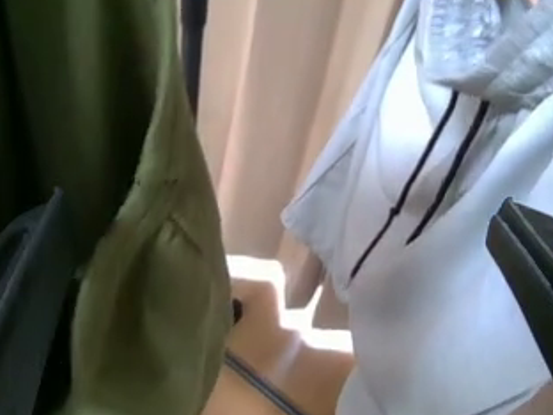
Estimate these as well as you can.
**Question:** Find the depth of the point at (552, 187). Answer in a sentence.
**Answer:** The distance from the camera to the point at (552, 187) is 10.4 inches.

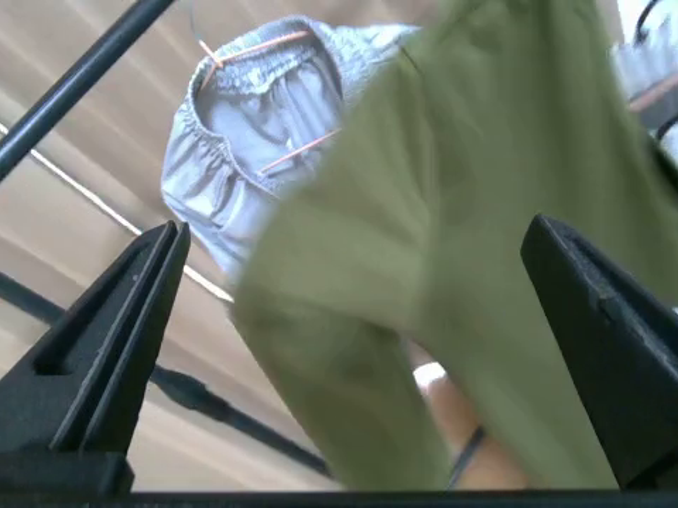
**Question:** Find the depth of the point at (123, 88). Answer in a sentence.
**Answer:** The distance from the camera to the point at (123, 88) is 26.9 inches.

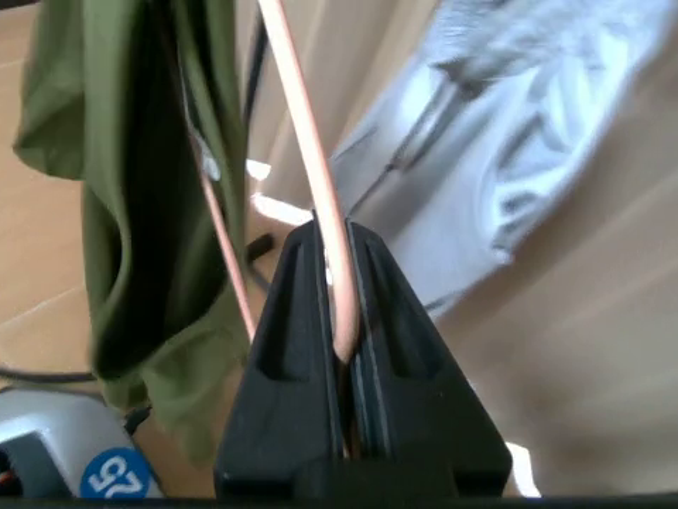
**Question:** Find the depth of the point at (102, 481). Answer in a sentence.
**Answer:** The distance from the camera to the point at (102, 481) is 26.4 inches.

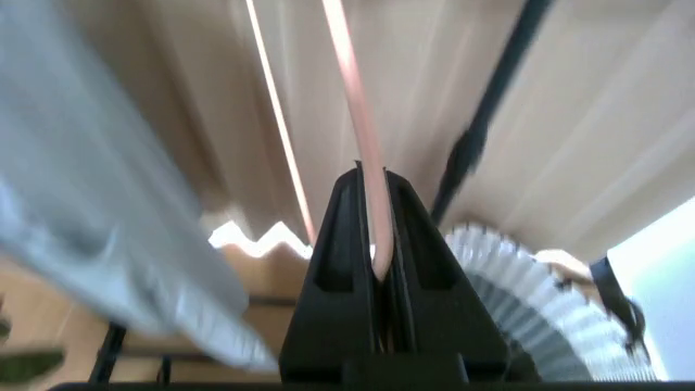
**Question:** Find the depth of the point at (217, 61). Answer in a sentence.
**Answer:** The distance from the camera to the point at (217, 61) is 25.5 inches.

